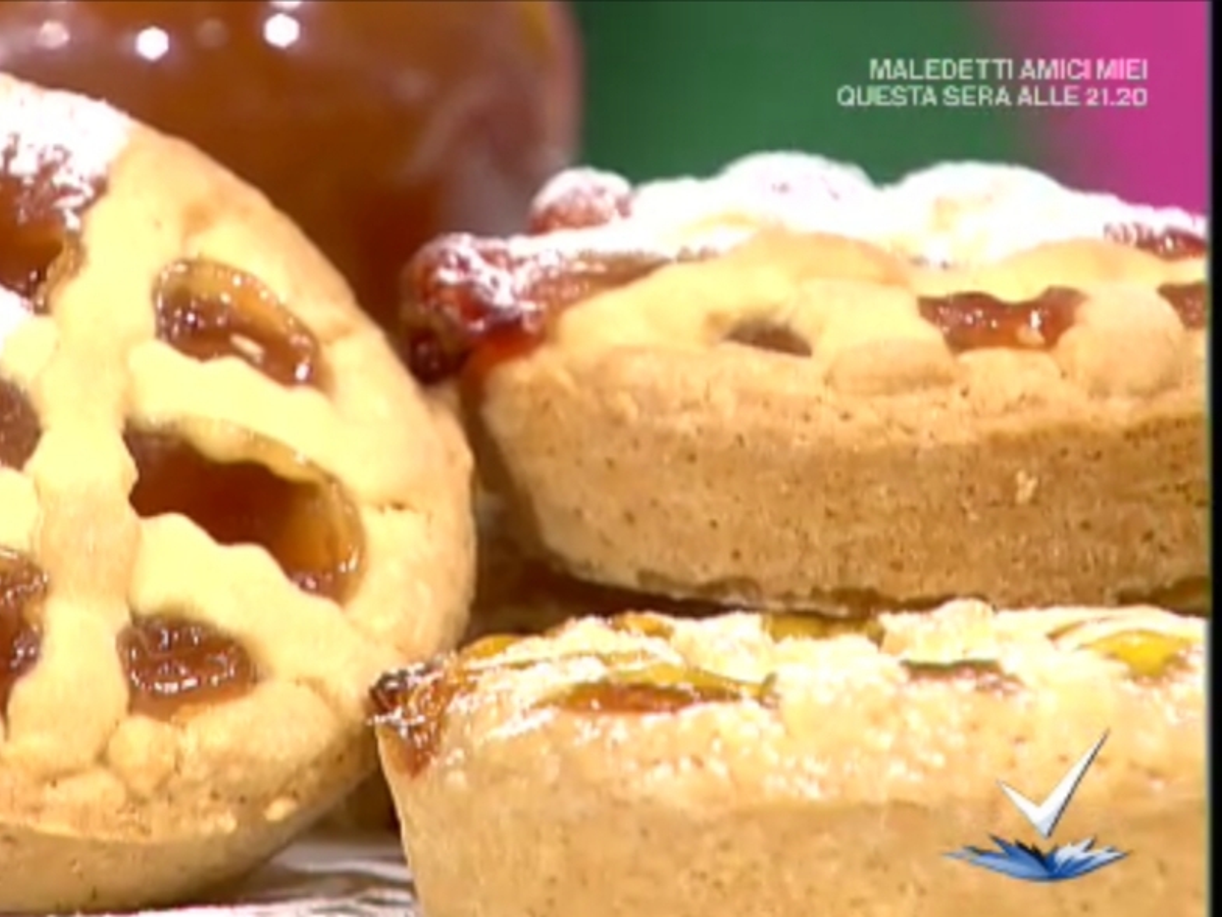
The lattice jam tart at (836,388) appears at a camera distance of 42 centimetres.
